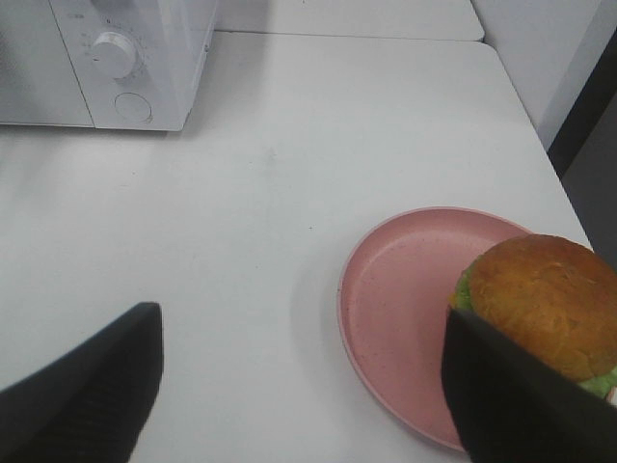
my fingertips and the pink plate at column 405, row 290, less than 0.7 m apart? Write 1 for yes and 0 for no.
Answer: 1
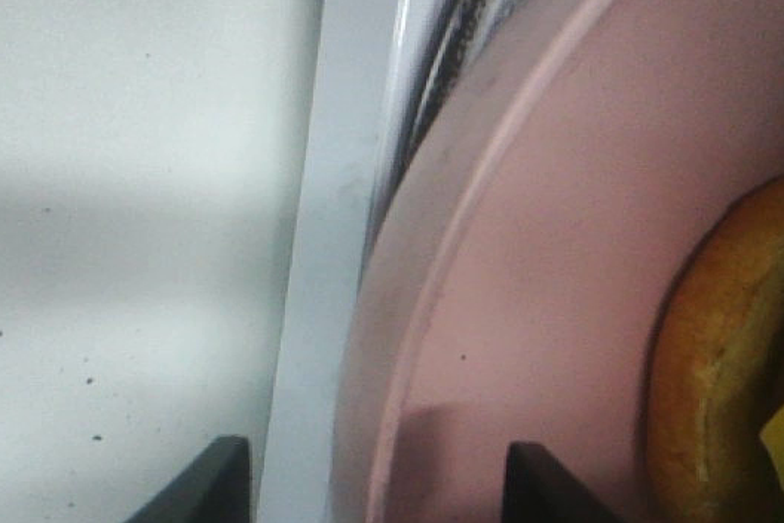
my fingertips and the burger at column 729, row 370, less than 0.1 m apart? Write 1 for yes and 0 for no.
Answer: 1
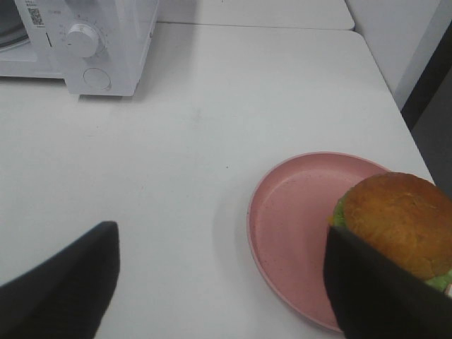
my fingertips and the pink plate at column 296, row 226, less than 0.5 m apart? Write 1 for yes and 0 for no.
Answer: 1
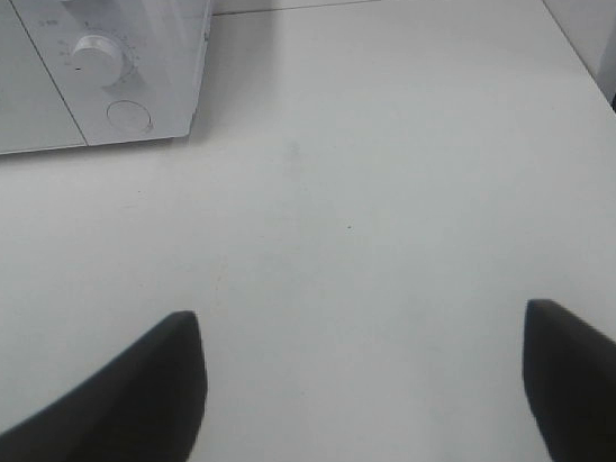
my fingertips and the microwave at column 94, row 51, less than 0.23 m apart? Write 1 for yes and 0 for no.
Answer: 0
